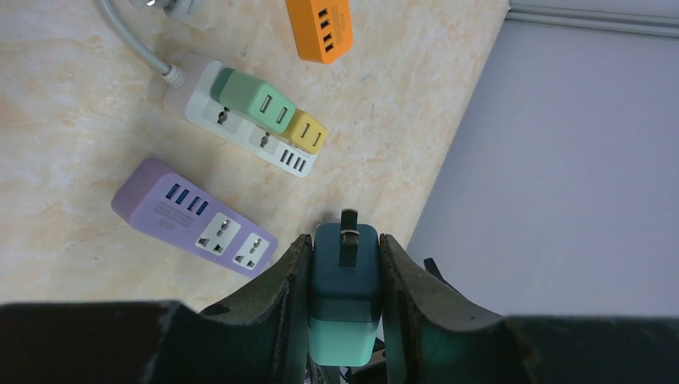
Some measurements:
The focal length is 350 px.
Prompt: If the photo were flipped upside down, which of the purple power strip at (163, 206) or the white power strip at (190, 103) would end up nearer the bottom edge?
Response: the white power strip

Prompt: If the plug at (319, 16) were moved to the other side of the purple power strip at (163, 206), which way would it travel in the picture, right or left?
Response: left

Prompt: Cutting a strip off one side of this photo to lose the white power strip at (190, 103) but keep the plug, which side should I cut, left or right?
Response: left

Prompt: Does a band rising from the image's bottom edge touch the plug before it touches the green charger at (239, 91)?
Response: no

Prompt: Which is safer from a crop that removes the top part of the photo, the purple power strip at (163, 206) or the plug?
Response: the purple power strip

